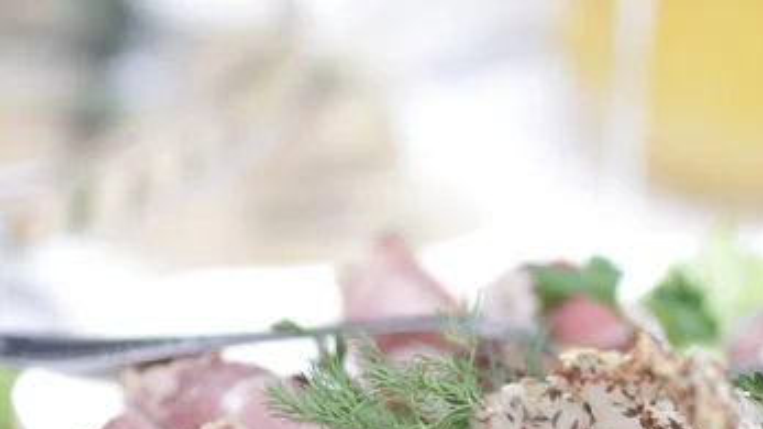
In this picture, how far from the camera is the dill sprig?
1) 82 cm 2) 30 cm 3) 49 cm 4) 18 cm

3

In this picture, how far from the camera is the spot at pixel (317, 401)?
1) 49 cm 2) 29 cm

1

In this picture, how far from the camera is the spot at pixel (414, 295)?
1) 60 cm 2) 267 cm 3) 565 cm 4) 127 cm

1

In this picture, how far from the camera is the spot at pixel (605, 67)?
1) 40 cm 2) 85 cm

2

